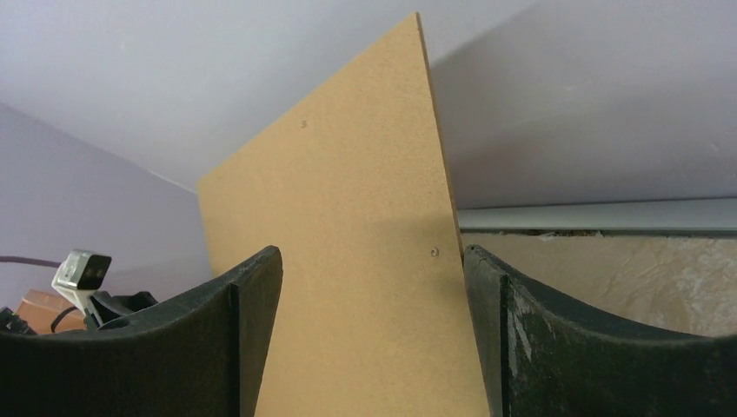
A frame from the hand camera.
Query: What's the depth to the board seen at (x=348, y=261), in cm? Roughly is fine. Digits only.
Result: 22
